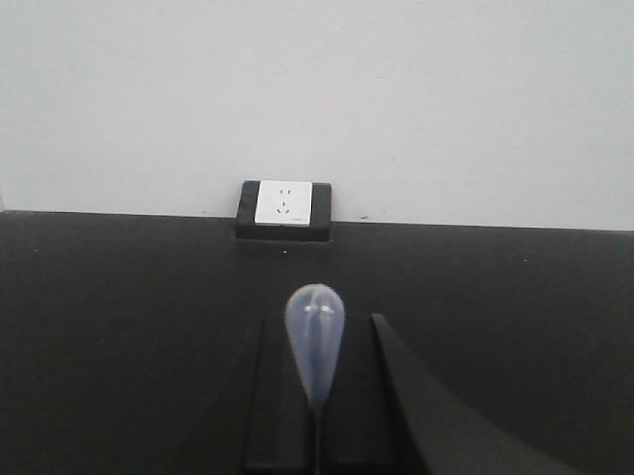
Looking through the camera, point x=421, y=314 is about 22.6 in away.
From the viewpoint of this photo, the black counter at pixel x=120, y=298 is 23.3 in away.
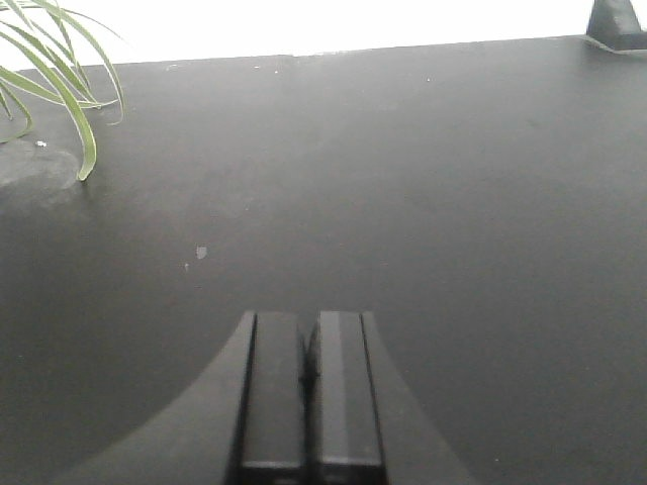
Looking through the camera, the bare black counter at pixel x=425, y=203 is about 16.6 in away.
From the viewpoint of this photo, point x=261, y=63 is 30.6 in away.
